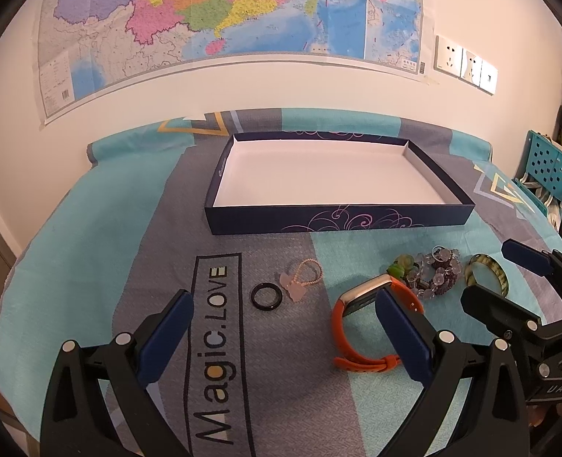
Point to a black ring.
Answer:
(266, 296)

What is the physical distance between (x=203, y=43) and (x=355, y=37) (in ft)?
0.909

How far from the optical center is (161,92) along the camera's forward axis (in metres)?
0.332

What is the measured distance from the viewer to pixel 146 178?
288mm

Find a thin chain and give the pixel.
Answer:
(300, 280)

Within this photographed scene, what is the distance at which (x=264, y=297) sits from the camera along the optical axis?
0.520ft

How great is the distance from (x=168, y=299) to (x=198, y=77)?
1.245ft

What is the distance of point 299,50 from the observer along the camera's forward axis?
0.311 meters

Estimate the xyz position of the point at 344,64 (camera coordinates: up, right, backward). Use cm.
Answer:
(30.6, 11.7, -33.1)

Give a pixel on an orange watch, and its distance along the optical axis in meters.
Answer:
(362, 328), 0.138 meters

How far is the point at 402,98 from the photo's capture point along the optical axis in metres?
0.372

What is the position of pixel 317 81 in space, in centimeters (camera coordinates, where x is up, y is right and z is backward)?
(27.3, 6.7, -35.3)

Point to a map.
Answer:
[222, 30]

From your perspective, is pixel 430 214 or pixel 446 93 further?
pixel 446 93

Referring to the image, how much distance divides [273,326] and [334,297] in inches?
1.95

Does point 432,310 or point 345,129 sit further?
point 345,129

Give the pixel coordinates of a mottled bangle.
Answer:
[491, 273]

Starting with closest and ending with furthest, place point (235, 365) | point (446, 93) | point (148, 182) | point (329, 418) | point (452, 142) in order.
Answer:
point (329, 418) → point (235, 365) → point (148, 182) → point (446, 93) → point (452, 142)

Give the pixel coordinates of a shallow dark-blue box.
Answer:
[336,222]

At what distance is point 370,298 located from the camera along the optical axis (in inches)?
5.64

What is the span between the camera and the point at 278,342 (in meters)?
0.134

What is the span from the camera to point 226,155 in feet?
0.911

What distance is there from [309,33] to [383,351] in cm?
45.7
